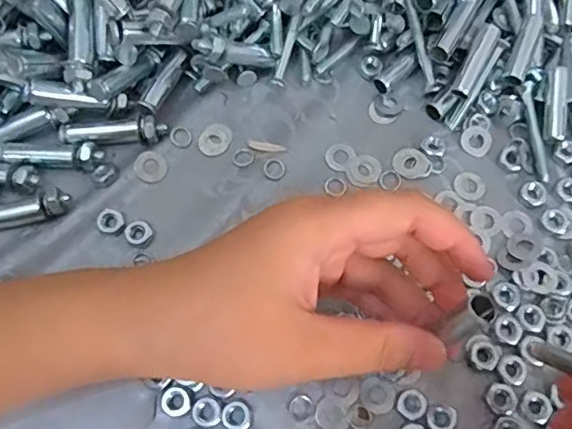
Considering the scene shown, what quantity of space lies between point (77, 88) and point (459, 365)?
0.23 metres

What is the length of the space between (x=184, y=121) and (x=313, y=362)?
166mm

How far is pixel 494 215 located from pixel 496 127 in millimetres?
53

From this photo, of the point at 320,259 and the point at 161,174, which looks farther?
the point at 161,174

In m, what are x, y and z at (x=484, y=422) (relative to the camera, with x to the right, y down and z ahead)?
(0.090, 0.094, 0.253)

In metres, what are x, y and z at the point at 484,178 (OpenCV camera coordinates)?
(0.106, -0.019, 0.298)

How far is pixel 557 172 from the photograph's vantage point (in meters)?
0.30

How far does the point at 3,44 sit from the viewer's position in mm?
288

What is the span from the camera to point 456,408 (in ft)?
0.83

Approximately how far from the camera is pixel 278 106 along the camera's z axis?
12.41 inches

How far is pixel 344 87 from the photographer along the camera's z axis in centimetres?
31.9

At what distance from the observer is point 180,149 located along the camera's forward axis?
304 millimetres

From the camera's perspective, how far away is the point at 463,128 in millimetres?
306

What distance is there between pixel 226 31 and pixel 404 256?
0.17 metres

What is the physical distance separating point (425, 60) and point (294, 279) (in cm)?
17.7

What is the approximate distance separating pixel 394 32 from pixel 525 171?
108 millimetres

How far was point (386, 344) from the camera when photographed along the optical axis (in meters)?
0.20

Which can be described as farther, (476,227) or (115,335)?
(476,227)

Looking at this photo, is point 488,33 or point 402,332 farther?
point 488,33

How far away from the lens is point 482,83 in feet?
0.99

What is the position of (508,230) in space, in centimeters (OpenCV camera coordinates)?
(11.4, 0.8, 28.7)
